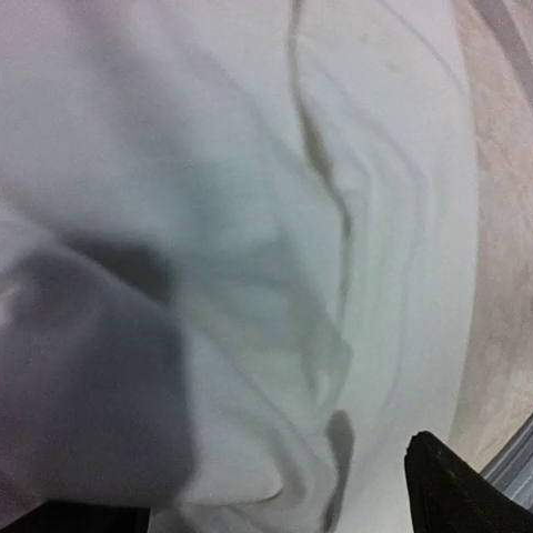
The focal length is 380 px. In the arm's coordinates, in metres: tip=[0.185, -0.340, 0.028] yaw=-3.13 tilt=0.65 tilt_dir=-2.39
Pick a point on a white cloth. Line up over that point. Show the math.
White cloth: pixel (274, 147)
Where the gripper would land: (244, 425)
Error right in the picture ≈ 0.011 m
Error up in the picture ≈ 0.089 m
Picture right, in the arm's axes = (cos(yaw), sin(yaw)) = (cos(-3.13), sin(-3.13)) = (-1.000, -0.012)
Picture up, in the arm's axes = (-sin(yaw), cos(yaw)) = (0.012, -1.000)
Move = error right × picture right + error up × picture up = 0.011 × (-1.000, -0.012) + 0.089 × (0.012, -1.000) = (-0.010, -0.089) m
New position = tip + move = (0.185, -0.340) + (-0.010, -0.089) = (0.175, -0.429) m
Length of the move = √((-0.010)² + (-0.089)²) = 0.090 m
Lined up to begin with (within 0.02 m)? 0.090 ≥ 0.02, so no
